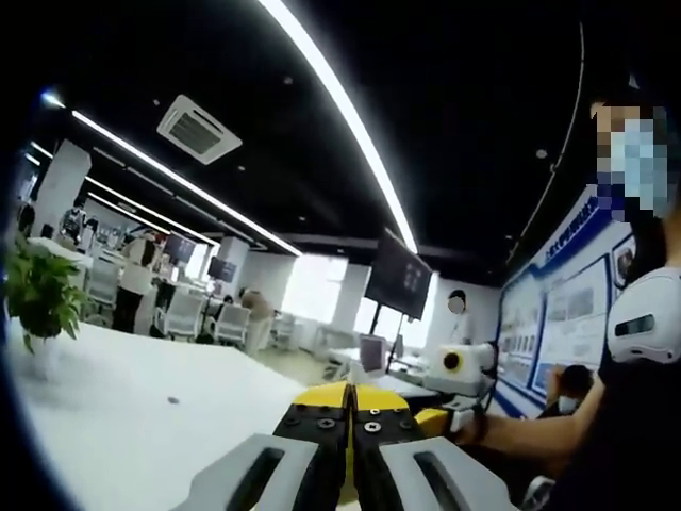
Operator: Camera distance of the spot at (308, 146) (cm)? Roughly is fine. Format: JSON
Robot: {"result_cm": 205}
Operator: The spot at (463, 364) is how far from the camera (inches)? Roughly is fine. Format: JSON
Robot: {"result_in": 9}
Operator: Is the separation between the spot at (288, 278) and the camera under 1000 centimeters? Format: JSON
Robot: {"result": true}
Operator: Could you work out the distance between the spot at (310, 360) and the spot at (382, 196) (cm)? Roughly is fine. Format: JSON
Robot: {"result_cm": 352}
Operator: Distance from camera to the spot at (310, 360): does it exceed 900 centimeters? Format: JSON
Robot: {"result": false}
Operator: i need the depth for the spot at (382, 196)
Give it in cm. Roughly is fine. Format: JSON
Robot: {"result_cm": 283}
